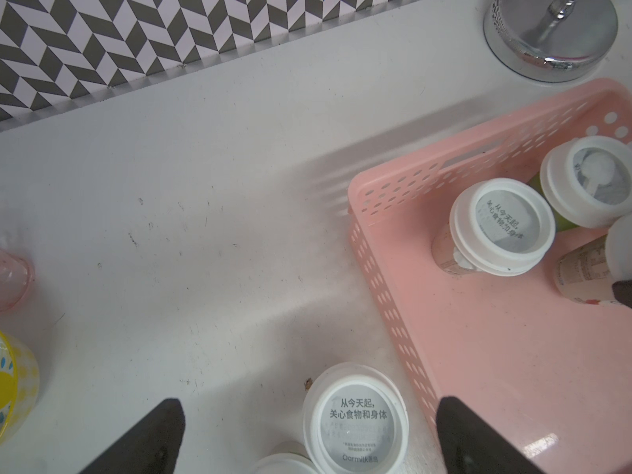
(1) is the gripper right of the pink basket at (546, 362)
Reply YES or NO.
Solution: NO
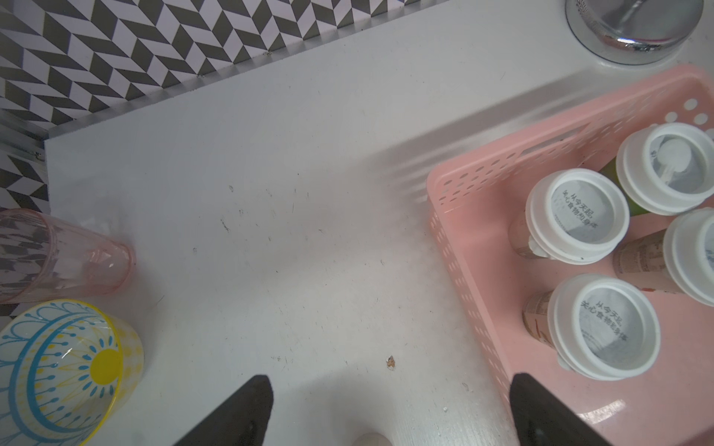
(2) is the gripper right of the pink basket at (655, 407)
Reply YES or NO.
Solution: NO
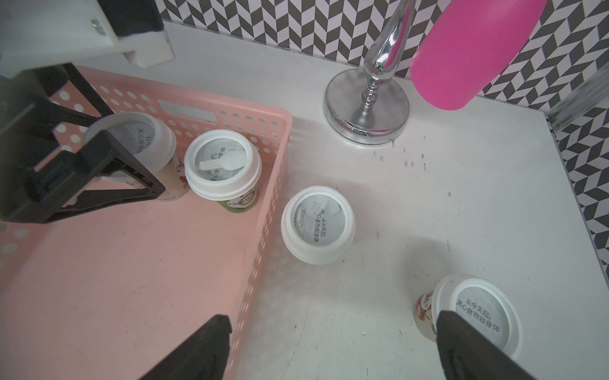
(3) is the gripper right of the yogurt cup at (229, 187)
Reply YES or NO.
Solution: YES
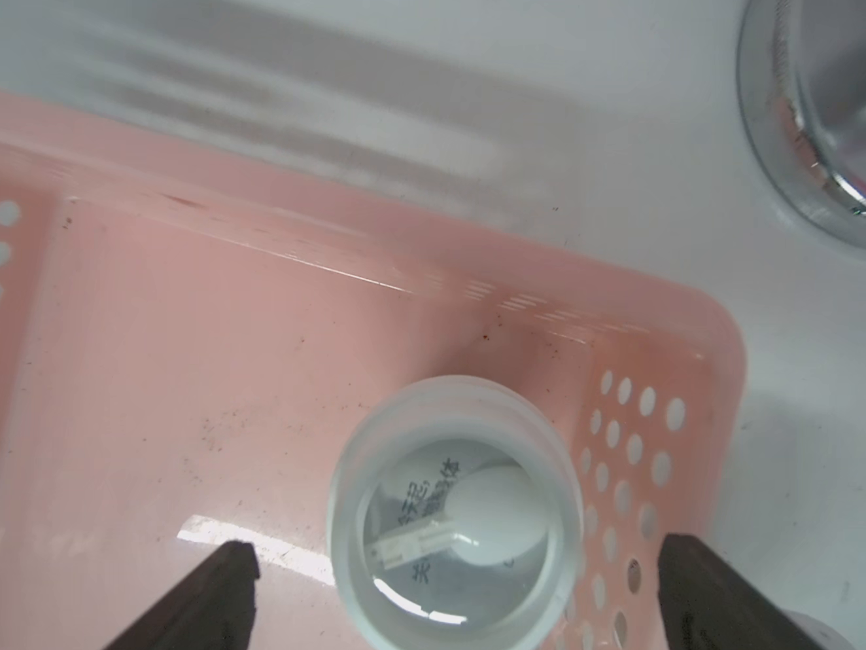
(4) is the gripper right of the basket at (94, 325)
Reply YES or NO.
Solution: YES
